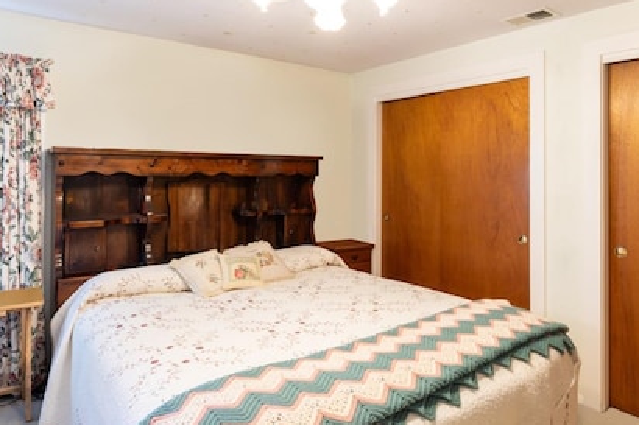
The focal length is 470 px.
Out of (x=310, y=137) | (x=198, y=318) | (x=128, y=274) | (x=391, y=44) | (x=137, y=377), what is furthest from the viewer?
(x=310, y=137)

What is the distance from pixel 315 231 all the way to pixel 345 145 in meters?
0.89

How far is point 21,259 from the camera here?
2.97m

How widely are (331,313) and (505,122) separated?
1.88 metres

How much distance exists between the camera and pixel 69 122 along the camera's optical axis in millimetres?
3098

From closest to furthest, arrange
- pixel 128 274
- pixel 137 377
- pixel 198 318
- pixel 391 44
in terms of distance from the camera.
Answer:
pixel 137 377
pixel 198 318
pixel 128 274
pixel 391 44

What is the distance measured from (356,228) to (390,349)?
267 cm

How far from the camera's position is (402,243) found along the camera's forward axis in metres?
4.12

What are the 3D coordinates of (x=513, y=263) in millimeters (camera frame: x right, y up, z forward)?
(1368, -352, 3274)

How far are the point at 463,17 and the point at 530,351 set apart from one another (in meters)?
1.97

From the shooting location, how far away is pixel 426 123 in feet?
12.4

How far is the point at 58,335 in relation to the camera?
2.81 m

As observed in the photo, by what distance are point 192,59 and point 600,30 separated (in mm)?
2807

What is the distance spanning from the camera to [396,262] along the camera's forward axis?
13.8 feet

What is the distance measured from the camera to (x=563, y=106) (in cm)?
287

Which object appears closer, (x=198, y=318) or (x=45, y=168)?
(x=198, y=318)

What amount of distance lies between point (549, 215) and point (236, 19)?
2.40 metres

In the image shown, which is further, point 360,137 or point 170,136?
point 360,137

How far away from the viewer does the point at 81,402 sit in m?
2.18

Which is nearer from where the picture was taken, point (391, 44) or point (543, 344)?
point (543, 344)

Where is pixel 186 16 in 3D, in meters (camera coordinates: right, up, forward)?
(-0.83, 1.24, 2.84)

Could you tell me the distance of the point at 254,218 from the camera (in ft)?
12.5

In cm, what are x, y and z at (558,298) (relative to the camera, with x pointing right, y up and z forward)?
(155, -54, 302)
